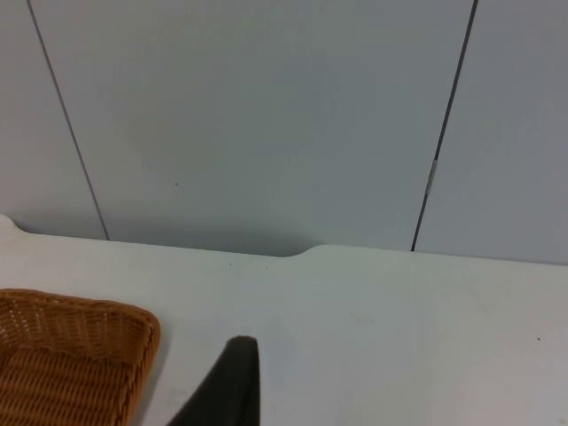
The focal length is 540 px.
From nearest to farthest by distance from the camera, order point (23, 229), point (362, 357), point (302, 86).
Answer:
1. point (302, 86)
2. point (362, 357)
3. point (23, 229)

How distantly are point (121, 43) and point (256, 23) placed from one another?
0.445 feet

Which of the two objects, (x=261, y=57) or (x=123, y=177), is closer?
(x=261, y=57)

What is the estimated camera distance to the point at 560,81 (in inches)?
19.32

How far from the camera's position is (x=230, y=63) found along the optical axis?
20.54 inches

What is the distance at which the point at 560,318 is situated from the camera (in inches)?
24.17

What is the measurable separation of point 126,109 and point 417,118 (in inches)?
11.93

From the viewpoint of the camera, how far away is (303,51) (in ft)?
1.65

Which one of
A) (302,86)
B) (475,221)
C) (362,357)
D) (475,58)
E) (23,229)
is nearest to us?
(475,58)

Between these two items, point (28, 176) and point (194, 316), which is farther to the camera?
point (28, 176)

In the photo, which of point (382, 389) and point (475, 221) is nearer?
point (382, 389)

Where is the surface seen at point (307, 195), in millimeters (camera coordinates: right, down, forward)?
(29, -39, 638)

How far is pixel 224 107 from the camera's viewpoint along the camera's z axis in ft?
1.84

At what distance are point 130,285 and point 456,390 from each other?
0.38m

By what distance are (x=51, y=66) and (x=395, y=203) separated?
39.6 centimetres

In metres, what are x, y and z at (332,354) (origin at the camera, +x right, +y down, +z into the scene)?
(0.053, 0.135, 0.579)

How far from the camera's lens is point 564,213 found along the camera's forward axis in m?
0.61

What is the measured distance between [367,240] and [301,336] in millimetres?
162

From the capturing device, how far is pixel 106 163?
64.1 centimetres

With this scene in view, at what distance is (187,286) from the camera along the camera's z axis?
64.8 centimetres

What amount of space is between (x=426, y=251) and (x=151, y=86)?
38.4 centimetres

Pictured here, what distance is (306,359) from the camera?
574 mm

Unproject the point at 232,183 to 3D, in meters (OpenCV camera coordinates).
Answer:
(-0.059, -0.053, 0.638)
